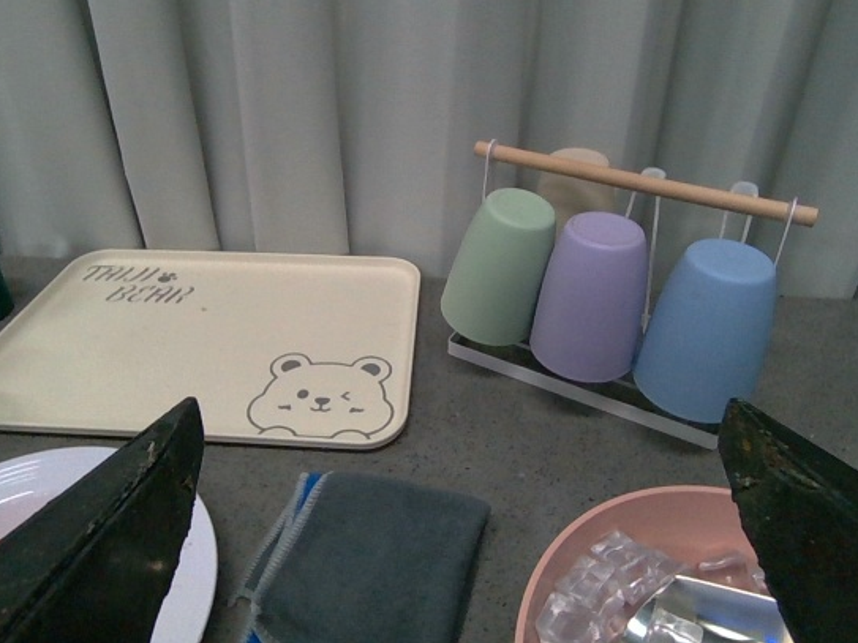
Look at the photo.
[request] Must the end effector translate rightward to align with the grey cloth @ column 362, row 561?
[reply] No.
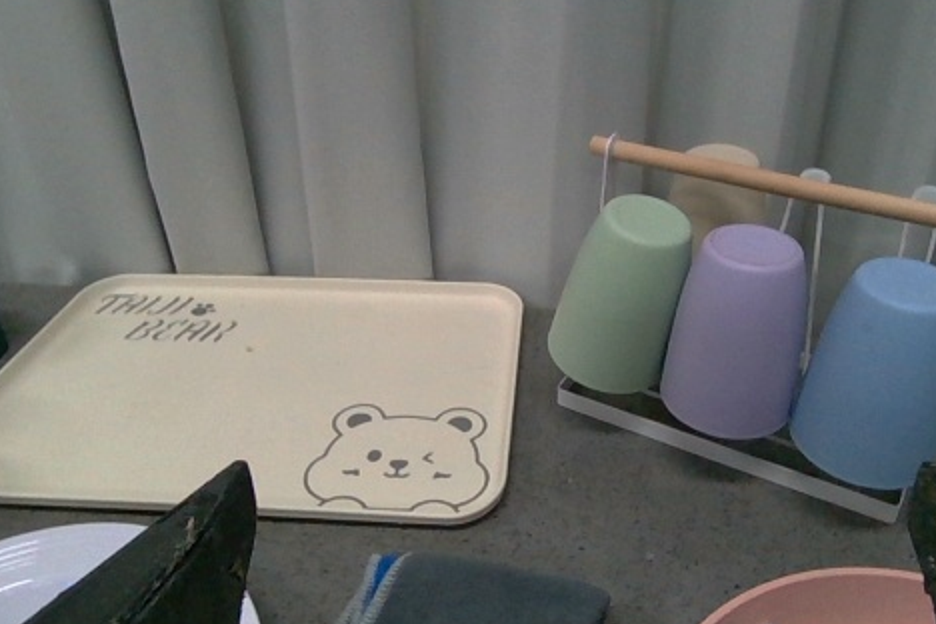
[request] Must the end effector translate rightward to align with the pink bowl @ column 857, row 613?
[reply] Yes.
